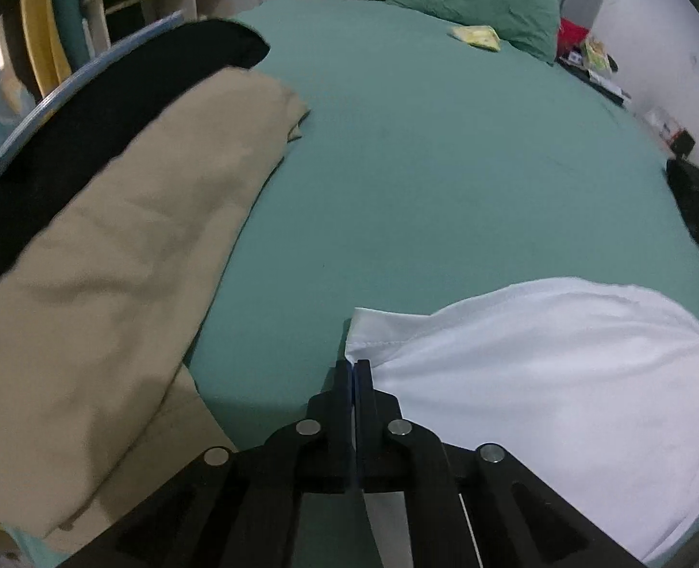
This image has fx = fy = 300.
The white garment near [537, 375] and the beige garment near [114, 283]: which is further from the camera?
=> That would be the white garment.
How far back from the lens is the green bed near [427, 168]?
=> The camera is 19.3 centimetres from the green bed near [427, 168].
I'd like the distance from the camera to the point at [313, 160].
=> Roughly 18.3 centimetres from the viewpoint.
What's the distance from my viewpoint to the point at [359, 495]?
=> It's roughly 9.8 centimetres from the lens.
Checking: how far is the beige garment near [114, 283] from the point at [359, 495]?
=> Close to 12.9 centimetres.
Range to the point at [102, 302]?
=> 8.3 centimetres or so.
